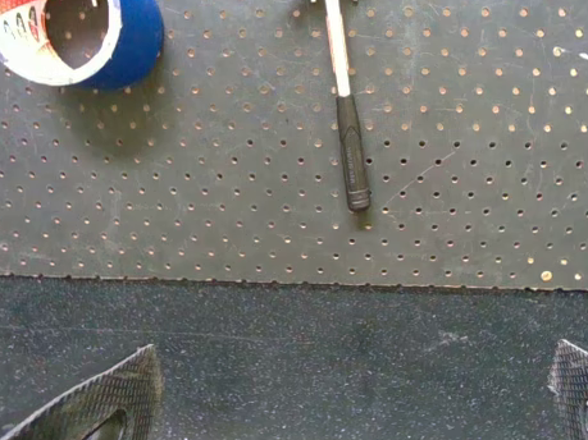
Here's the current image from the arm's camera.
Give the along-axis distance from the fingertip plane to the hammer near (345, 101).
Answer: 228 millimeters
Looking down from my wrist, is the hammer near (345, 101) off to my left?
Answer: Yes
